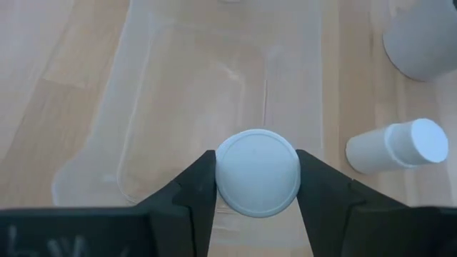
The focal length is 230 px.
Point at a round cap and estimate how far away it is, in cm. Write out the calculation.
Pixel: (258, 163)
Edge pixels: (258, 129), (258, 217)
Apparent size = 217 − 129 = 88 px
Actual size ≈ 3.5 cm
Depth = focal length × actual size ÷ apparent size = 230 × 3.5 ÷ 88 = 9.1 cm
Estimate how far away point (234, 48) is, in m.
0.235
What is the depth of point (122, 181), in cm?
17.7
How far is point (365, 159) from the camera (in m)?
0.213
